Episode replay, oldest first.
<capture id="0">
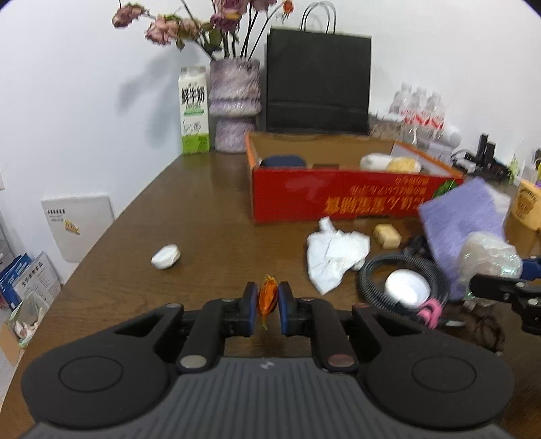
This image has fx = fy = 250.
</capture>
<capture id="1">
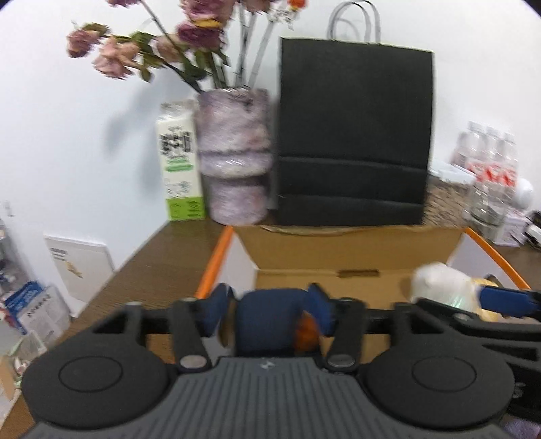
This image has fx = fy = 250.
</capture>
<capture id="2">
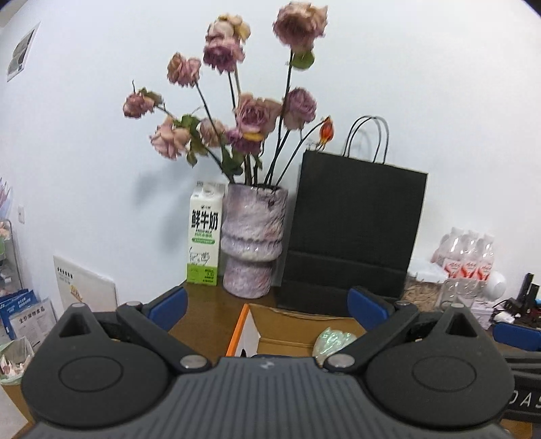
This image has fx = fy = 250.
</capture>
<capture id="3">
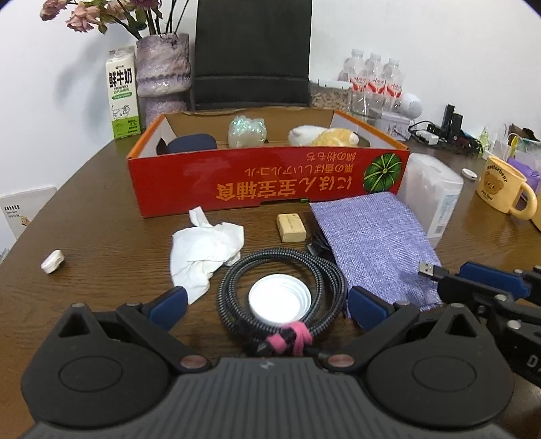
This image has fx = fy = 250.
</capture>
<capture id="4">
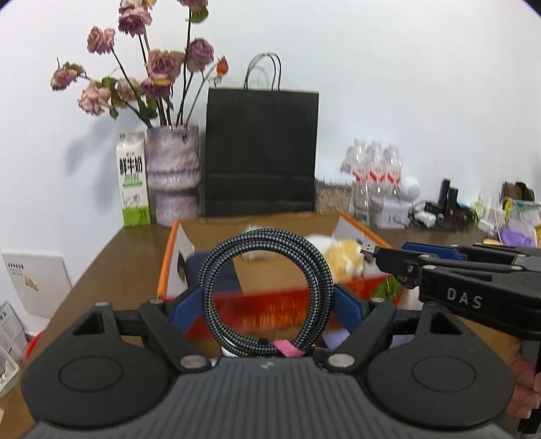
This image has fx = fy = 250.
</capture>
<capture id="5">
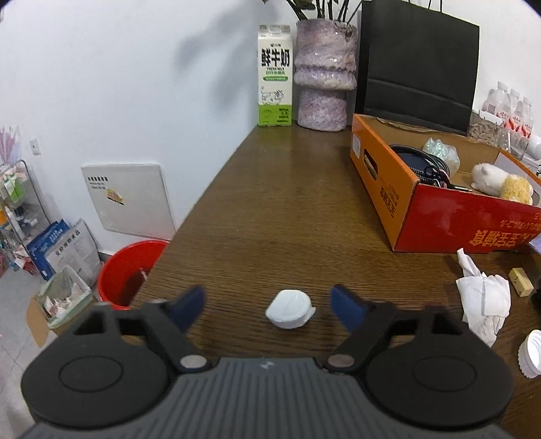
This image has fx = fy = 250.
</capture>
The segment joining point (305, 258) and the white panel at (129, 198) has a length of 34 inches.
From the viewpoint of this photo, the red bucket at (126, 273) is 35 inches away.
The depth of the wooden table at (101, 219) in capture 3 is 10 inches.
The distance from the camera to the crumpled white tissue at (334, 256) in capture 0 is 9 inches.
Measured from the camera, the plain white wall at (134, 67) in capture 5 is 22 inches away.
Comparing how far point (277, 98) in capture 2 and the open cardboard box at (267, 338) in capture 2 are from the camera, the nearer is the open cardboard box at (267, 338) in capture 2.
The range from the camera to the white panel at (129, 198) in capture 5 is 34 inches.
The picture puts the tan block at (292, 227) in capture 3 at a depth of 9 inches.
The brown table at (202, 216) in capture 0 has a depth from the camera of 13 inches.
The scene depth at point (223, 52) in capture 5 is 20 inches.
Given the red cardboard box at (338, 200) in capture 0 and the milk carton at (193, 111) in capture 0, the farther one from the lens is the milk carton.
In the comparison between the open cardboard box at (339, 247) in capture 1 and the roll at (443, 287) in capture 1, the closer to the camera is the roll.
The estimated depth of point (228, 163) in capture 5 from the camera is 14 inches.
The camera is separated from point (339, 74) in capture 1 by 13 inches.
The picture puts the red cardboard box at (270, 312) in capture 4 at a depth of 11 inches.
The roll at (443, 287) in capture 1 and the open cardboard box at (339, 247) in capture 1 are 5 inches apart.
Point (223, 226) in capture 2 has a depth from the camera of 21 inches.
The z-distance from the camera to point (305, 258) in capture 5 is 8 inches.
